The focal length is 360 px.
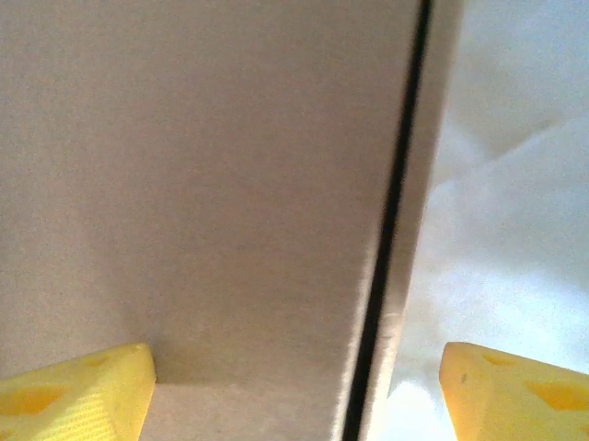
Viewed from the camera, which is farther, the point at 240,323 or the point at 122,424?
the point at 240,323

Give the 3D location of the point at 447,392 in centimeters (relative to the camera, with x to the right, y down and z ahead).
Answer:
(3.9, 4.3, 9.1)

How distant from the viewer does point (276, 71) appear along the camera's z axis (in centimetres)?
9.7

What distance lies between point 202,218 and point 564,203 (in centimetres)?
10.1

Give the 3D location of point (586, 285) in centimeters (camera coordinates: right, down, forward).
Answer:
(8.3, 1.7, 10.1)

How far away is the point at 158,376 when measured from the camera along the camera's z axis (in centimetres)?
10.1

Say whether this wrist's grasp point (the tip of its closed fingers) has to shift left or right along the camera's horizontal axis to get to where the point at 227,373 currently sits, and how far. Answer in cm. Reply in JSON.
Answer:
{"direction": "left", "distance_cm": 1.9}

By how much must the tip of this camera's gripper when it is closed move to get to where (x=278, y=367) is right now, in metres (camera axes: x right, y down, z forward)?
(-0.005, 0.005, 0.007)

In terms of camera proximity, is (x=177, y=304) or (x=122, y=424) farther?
(x=177, y=304)

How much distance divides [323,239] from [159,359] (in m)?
0.057

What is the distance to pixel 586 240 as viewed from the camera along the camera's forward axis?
0.326 feet

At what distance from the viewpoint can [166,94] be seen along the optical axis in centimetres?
9.8

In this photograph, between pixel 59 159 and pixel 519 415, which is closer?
pixel 519 415

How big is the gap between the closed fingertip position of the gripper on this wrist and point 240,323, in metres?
0.018

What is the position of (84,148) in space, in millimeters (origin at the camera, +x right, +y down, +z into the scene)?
(-58, -21, 99)

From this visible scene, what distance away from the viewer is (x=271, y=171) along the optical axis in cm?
9.8

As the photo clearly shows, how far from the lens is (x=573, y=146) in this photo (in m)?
0.097

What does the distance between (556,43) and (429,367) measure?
108 mm

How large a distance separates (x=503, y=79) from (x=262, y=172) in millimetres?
73

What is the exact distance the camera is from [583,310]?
0.337ft

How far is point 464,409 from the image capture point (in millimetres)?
83

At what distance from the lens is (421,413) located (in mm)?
136

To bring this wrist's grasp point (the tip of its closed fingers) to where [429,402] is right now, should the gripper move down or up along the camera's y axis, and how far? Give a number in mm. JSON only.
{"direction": "down", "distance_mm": 31}

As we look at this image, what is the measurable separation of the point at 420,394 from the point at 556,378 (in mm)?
71

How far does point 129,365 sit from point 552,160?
122 mm
